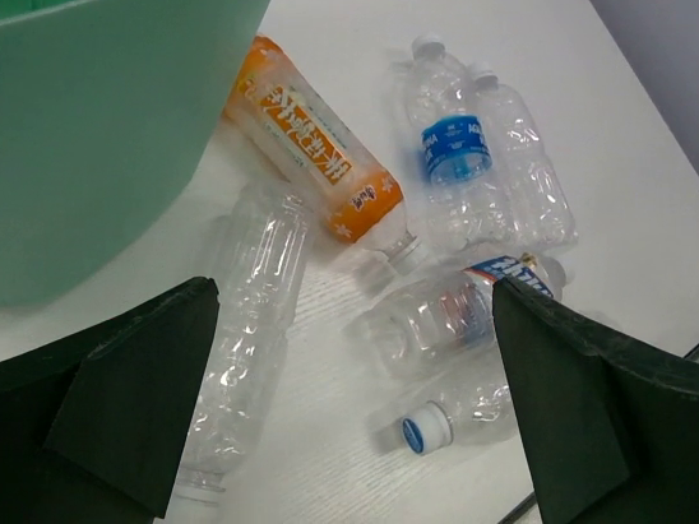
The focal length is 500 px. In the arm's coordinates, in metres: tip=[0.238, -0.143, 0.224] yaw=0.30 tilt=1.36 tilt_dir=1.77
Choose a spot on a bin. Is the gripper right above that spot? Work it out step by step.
Bin: at (89, 129)
Spot straight below the gripper: (236, 372)
Offset right in the image ≈ -0.082 m
Offset up in the image ≈ 0.049 m
Image right, in the arm's axes = (cos(yaw), sin(yaw)) = (cos(0.30), sin(0.30)) = (0.955, 0.296)
Image up, in the arm's axes = (-sin(yaw), cos(yaw)) = (-0.296, 0.955)
Move = offset right * image right + offset up * image up = -0.082 * (0.955, 0.296) + 0.049 * (-0.296, 0.955) = (-0.093, 0.023) m
Target = tip + move = (0.238, -0.143) + (-0.093, 0.023) = (0.145, -0.120) m
Length of the move = sqrt((-0.093)^2 + 0.023^2) = 0.096 m
Lined up (within 0.02 m)? 0.096 >= 0.02, so no
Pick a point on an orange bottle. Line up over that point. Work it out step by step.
Orange bottle: at (313, 144)
Spot straight below the gripper: (236, 372)
Offset right in the image ≈ 0.035 m
Offset up in the image ≈ 0.165 m
Image right, in the arm's axes = (cos(yaw), sin(yaw)) = (cos(0.30), sin(0.30)) = (0.955, 0.296)
Image up, in the arm's axes = (-sin(yaw), cos(yaw)) = (-0.296, 0.955)
Move = offset right * image right + offset up * image up = 0.035 * (0.955, 0.296) + 0.165 * (-0.296, 0.955) = (-0.015, 0.168) m
Target = tip + move = (0.238, -0.143) + (-0.015, 0.168) = (0.223, 0.025) m
Length of the move = sqrt((-0.015)^2 + 0.168^2) = 0.169 m
Lined up before the move (within 0.02 m)? 0.169 >= 0.02, so no
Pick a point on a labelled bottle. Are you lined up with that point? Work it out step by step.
Labelled bottle: at (453, 310)
Spot straight below the gripper: (236, 372)
Offset right in the image ≈ 0.150 m
Offset up in the image ≈ 0.052 m
Image right, in the arm's axes = (cos(yaw), sin(yaw)) = (cos(0.30), sin(0.30)) = (0.955, 0.296)
Image up, in the arm's axes = (-sin(yaw), cos(yaw)) = (-0.296, 0.955)
Move = offset right * image right + offset up * image up = 0.150 * (0.955, 0.296) + 0.052 * (-0.296, 0.955) = (0.128, 0.094) m
Target = tip + move = (0.238, -0.143) + (0.128, 0.094) = (0.366, -0.049) m
Length of the move = sqrt(0.128^2 + 0.094^2) = 0.159 m
Lined up (within 0.02 m)? 0.159 >= 0.02, so no
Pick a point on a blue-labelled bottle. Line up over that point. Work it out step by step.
Blue-labelled bottle: at (453, 154)
Spot straight below the gripper: (236, 372)
Offset right in the image ≈ 0.167 m
Offset up in the image ≈ 0.198 m
Image right, in the arm's axes = (cos(yaw), sin(yaw)) = (cos(0.30), sin(0.30)) = (0.955, 0.296)
Image up, in the arm's axes = (-sin(yaw), cos(yaw)) = (-0.296, 0.955)
Move = offset right * image right + offset up * image up = 0.167 * (0.955, 0.296) + 0.198 * (-0.296, 0.955) = (0.101, 0.239) m
Target = tip + move = (0.238, -0.143) + (0.101, 0.239) = (0.339, 0.096) m
Length of the move = sqrt(0.101^2 + 0.239^2) = 0.259 m
Lined up before the move (within 0.02 m)? 0.259 >= 0.02, so no
